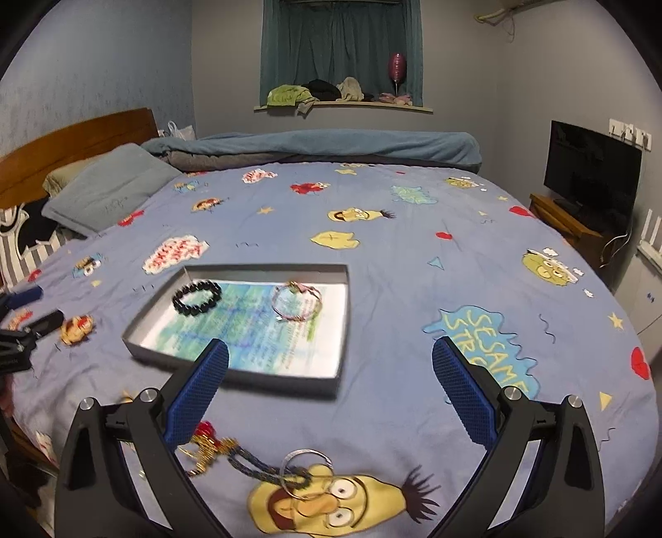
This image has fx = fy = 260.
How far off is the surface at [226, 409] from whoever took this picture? about 219 mm
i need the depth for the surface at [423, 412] about 209 mm
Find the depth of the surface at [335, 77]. about 2153 mm
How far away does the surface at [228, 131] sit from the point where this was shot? about 2080 mm
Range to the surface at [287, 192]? about 784 mm
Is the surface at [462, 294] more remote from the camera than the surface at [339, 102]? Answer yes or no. no
